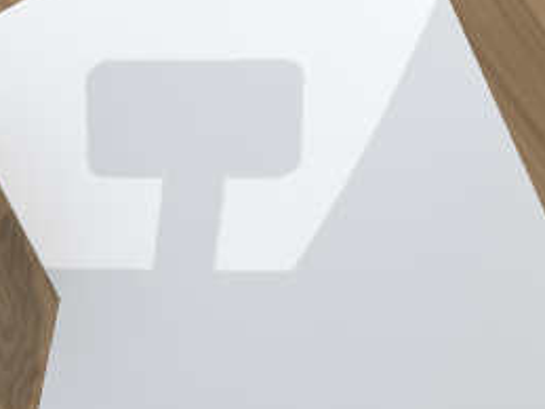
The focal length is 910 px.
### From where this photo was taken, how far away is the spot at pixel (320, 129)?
22.8cm

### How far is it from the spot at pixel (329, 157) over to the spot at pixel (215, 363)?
6.2cm

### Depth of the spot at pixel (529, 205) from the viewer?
24.1cm

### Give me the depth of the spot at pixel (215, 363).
24.4cm

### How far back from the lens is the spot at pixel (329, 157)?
23.0cm

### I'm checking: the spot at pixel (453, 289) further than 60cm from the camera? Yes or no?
no

